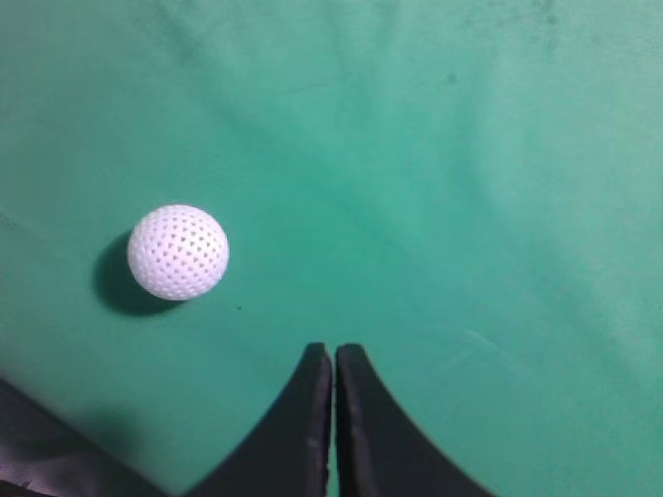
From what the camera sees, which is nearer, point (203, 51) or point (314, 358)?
point (314, 358)

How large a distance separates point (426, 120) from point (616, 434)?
0.17m

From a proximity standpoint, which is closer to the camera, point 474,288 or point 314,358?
point 314,358

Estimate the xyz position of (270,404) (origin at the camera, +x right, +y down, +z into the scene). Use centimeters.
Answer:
(-3.0, 8.3, 24.2)

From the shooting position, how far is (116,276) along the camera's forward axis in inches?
9.46

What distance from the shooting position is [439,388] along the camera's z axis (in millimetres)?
239

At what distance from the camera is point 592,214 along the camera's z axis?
23.6cm

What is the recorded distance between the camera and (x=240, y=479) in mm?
65

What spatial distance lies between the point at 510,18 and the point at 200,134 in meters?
0.15

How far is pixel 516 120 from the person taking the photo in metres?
0.24

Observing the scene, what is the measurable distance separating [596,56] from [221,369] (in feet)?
0.74

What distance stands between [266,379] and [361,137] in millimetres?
122

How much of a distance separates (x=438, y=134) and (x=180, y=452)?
0.19m

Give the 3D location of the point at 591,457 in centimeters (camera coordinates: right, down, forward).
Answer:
(11.9, 10.5, 23.8)

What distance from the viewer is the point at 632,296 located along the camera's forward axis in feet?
0.77

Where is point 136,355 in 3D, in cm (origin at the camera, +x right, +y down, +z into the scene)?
(-9.3, 5.9, 24.2)

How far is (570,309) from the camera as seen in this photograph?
236mm

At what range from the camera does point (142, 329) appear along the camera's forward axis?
241mm

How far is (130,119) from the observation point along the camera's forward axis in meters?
0.24

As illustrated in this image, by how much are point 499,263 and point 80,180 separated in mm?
199
